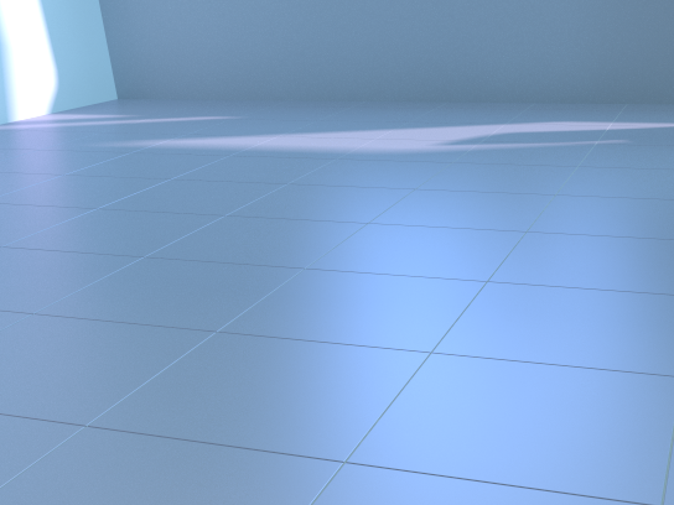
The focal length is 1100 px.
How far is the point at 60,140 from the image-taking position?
3836 millimetres

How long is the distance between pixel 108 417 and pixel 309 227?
108 centimetres

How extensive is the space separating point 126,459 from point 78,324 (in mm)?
549

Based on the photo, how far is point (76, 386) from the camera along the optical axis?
1.55 metres

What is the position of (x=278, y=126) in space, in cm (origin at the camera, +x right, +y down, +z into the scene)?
(-22, -46, 399)

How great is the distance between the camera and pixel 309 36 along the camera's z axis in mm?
4651

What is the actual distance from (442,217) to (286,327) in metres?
0.82

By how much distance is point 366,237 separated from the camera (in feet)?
7.70

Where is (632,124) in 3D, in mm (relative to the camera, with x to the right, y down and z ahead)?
(1003, -437, 3775)

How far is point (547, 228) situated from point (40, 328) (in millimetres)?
1116

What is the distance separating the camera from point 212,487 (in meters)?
1.24

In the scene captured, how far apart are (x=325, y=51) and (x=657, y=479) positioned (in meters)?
3.60

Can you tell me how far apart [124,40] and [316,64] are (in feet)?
3.08

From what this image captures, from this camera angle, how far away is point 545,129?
12.2ft

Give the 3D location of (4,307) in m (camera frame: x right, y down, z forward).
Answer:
(-0.59, 0.10, 1.92)

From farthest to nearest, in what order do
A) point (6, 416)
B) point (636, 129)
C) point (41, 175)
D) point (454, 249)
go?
point (636, 129), point (41, 175), point (454, 249), point (6, 416)

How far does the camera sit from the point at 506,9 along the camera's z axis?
435cm

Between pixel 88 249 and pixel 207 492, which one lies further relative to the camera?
pixel 88 249

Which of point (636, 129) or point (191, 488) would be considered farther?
point (636, 129)

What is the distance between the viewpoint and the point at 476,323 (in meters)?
1.77

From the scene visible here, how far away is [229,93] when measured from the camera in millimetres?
4840

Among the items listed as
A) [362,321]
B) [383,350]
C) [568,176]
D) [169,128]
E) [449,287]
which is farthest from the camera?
[169,128]
